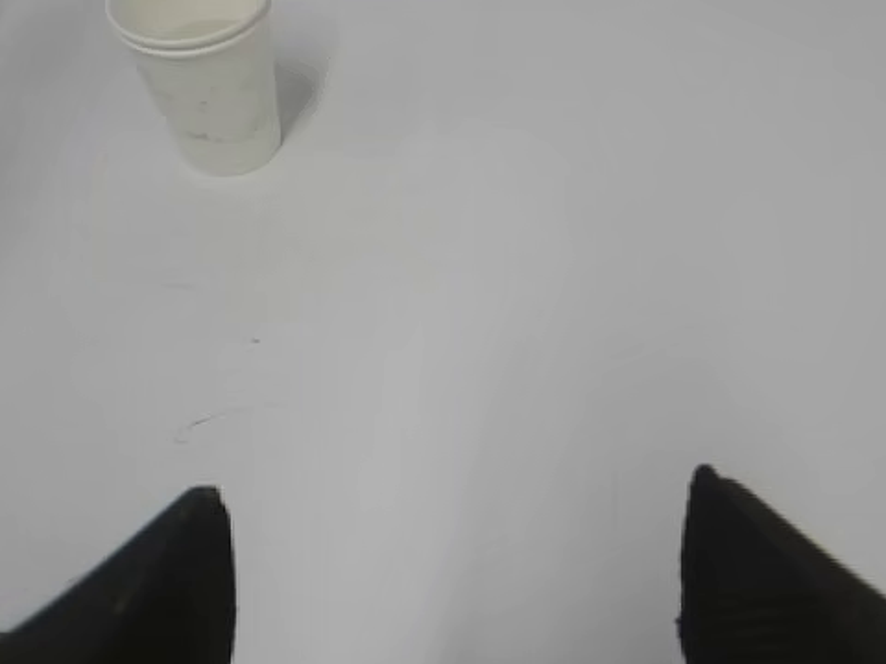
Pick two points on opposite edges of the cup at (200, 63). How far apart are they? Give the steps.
Real span ~ 6.3 cm
Edge pixels: (148, 93), (270, 25)
Span in pixels = sqrt((270 - 148)**2 + (93 - 25)**2) = 140 px
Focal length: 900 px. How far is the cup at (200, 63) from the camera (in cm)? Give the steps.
Depth = focal length * real span / span in pixels = 900 * 6.3 / 140 = 40.5 cm
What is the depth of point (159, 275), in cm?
41.8
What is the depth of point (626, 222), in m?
0.438
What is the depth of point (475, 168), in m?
0.457
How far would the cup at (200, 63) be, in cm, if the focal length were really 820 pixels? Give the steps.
Depth = focal length * real span / span in pixels = 820 * 6.3 / 140 = 36.9 cm
